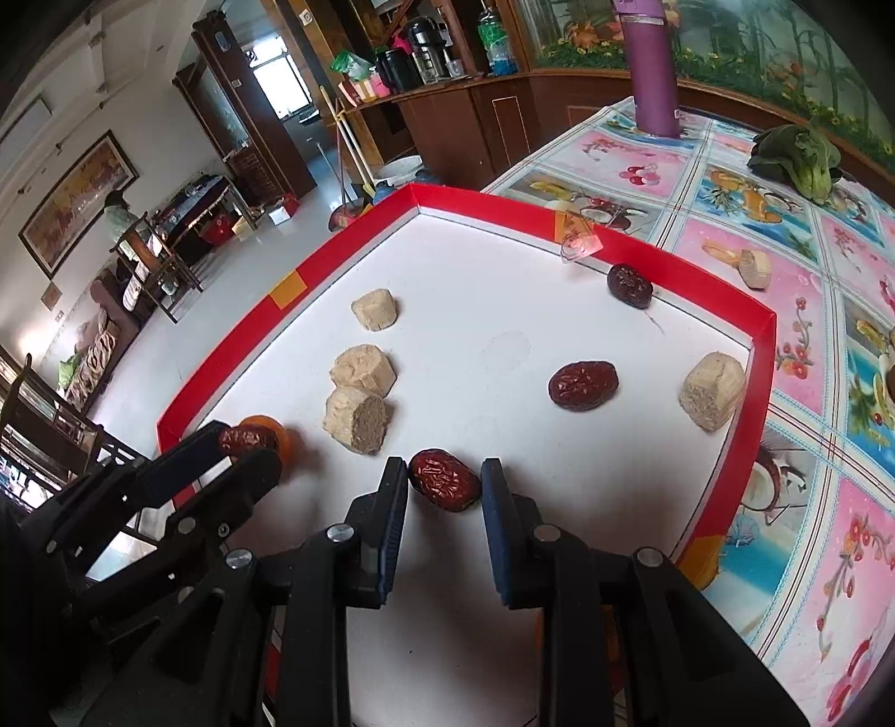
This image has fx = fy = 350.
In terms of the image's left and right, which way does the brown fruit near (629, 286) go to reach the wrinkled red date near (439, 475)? Left
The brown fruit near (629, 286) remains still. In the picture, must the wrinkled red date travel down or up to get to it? Up
